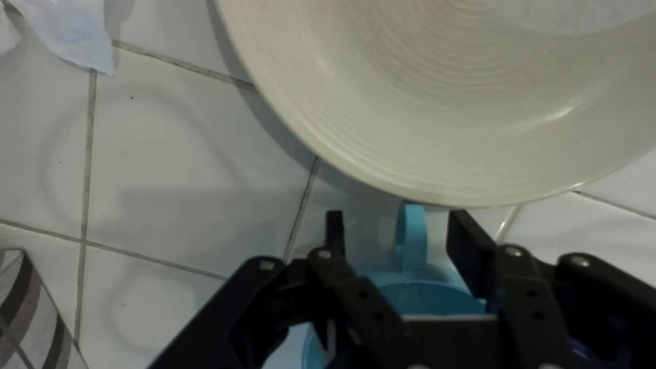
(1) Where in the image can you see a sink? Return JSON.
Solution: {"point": null}
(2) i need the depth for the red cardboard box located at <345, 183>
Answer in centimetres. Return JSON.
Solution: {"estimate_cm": null}
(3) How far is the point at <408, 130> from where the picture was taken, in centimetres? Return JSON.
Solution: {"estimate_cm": 17.6}
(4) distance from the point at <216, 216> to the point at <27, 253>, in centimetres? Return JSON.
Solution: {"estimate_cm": 11.3}
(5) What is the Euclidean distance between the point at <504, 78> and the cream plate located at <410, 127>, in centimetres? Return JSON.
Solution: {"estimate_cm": 4.7}
